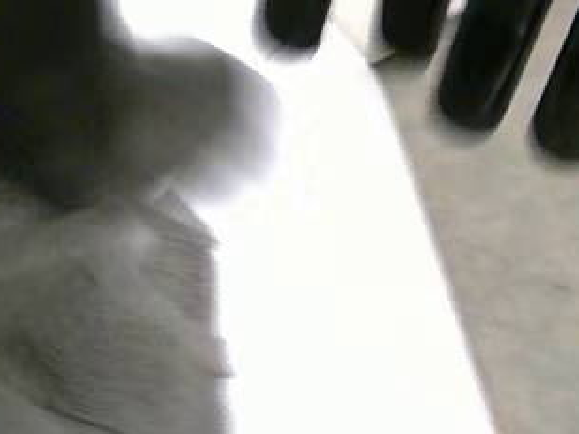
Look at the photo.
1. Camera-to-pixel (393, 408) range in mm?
480 mm.
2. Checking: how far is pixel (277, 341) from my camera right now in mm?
I'd estimate 389 mm.
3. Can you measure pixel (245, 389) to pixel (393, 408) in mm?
Close to 168 mm.
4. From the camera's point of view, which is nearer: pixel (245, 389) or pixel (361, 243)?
Pixel (245, 389) is in front.
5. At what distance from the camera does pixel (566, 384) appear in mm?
I'd say 620 mm.
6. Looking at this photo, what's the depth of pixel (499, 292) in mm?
689 mm.
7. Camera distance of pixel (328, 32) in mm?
Somewhere near 783 mm.
